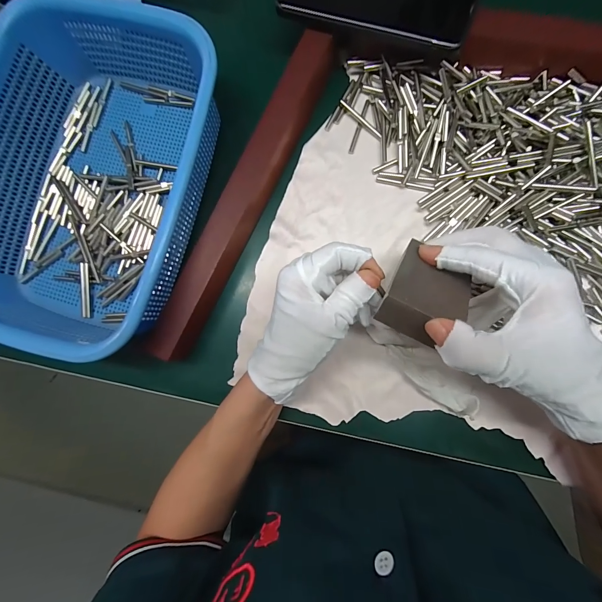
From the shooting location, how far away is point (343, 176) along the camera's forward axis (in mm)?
291

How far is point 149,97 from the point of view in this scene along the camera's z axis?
311 mm

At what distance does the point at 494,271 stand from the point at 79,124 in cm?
40.6

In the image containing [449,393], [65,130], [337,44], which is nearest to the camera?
[449,393]

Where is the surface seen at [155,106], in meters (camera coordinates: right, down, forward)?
(-0.150, -0.201, 0.311)

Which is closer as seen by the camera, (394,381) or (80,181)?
(394,381)

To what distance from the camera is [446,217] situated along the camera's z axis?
270 mm

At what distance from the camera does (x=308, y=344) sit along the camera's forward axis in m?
0.202

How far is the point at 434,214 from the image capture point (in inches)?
10.77

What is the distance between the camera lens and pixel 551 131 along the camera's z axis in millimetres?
240

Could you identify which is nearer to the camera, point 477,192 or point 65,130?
point 477,192

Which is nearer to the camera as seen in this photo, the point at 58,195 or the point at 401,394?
the point at 401,394

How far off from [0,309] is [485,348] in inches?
15.64

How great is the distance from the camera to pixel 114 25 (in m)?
0.256

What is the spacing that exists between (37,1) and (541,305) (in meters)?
0.437

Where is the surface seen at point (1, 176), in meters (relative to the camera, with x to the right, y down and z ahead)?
(-0.281, -0.117, 0.283)

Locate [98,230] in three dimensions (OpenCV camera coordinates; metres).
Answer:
(-0.205, -0.071, 0.305)

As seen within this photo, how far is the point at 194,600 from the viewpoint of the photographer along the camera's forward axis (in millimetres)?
187

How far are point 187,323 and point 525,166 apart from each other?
31.7 centimetres

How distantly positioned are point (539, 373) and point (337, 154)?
241 mm

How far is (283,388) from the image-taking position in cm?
21.6

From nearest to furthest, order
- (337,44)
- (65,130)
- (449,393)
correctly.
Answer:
(449,393) → (337,44) → (65,130)

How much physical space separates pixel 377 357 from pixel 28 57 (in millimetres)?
419
